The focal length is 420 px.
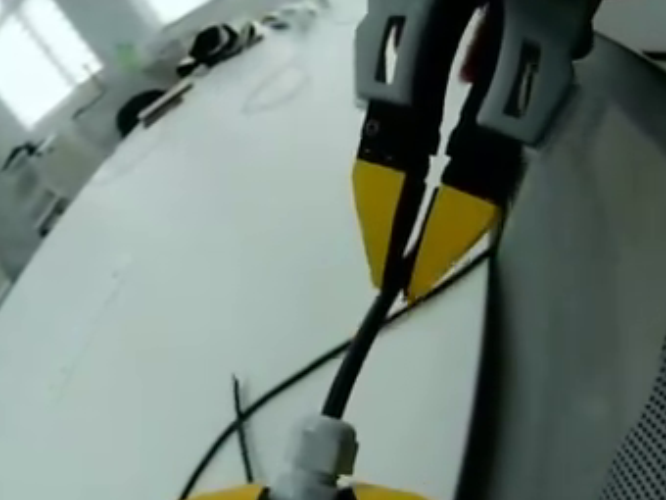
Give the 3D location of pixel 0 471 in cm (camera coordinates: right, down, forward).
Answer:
(-54.5, 34.8, 44.1)

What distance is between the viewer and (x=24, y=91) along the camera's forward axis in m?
2.727

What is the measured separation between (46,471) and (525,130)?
635 millimetres

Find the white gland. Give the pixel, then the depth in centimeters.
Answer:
(314, 461), 10.3 centimeters

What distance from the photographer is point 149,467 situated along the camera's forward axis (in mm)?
360

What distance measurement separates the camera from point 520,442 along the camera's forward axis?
0.832ft

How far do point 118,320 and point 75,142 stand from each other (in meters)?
2.892

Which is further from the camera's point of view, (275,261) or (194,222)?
(194,222)

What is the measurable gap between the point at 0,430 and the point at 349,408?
0.657 m

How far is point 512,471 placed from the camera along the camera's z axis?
242 mm

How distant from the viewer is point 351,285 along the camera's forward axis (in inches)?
16.76

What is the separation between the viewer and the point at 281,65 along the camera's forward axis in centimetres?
105.5

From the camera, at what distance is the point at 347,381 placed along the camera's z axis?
12.2cm

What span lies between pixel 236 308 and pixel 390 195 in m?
0.367

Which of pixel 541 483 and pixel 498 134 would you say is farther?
pixel 541 483

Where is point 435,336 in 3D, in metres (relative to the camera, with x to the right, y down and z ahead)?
(0.091, 0.074, 0.349)

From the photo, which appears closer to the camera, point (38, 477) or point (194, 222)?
point (38, 477)

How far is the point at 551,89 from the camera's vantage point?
0.108m
